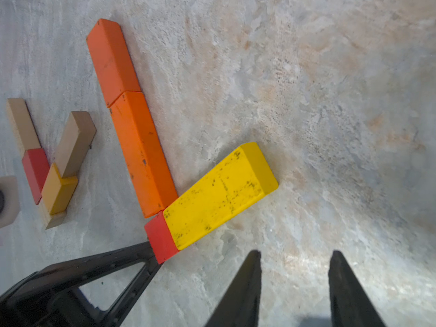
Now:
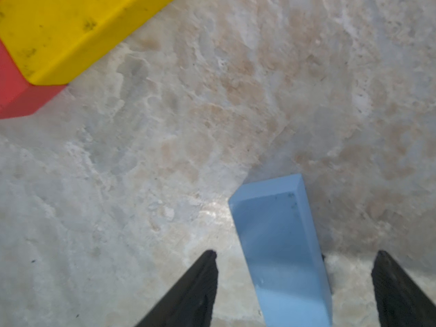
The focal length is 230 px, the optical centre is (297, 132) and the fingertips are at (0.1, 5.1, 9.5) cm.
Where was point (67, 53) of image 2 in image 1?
[196, 239]
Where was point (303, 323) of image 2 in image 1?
out of view
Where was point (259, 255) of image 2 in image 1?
out of view
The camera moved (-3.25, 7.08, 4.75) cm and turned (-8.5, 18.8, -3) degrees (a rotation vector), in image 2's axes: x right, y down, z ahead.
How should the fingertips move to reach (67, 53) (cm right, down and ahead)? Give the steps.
Same point in image 1: (196, 239)
Lens distortion: small, but non-square pixels can throw off triangulation
Depth by eye ≈ 8.9 cm
Right of the camera ≈ -8.9 cm
Down from the camera ≈ -2.9 cm
From the fingertips = (right, down, depth) − fingertips = (-8.9, -2.9, 8.9) − (0.1, 5.1, 9.5) = (-9.0, -8.0, -0.6) cm
Between the fingers? no
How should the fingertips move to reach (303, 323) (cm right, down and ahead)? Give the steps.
Same point in image 1: out of view, so can't triangulate
Depth by eye ≈ 9.7 cm
Right of the camera ≈ 0.3 cm
Down from the camera ≈ 7.5 cm
From the fingertips = (right, down, depth) − fingertips = (0.3, 7.5, 9.7) − (0.1, 5.1, 9.5) = (0.2, 2.4, 0.2) cm
Between the fingers? no
